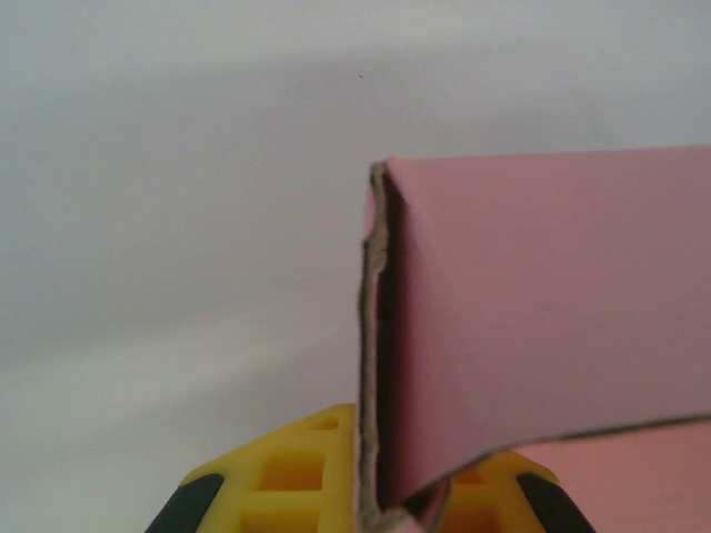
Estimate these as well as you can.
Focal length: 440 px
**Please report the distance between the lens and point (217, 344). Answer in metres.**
0.209 m

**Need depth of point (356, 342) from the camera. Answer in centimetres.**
22.2 cm

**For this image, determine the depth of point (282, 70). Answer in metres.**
0.253 m

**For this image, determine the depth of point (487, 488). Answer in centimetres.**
6.1 cm

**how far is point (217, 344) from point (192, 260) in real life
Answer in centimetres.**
4.4 cm

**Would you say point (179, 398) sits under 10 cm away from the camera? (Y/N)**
N

